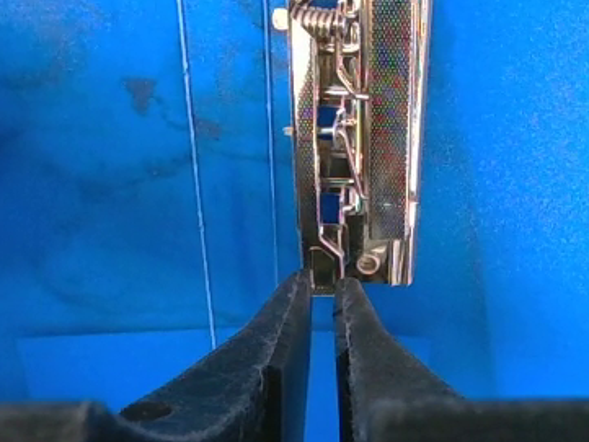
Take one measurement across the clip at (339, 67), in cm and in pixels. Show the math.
Real span ≈ 3.0 cm
Opposite edges: (289, 67), (426, 67)
Apparent span = 426 - 289 = 137 px
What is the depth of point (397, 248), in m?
0.16
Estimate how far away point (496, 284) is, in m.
0.17
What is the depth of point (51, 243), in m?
0.16
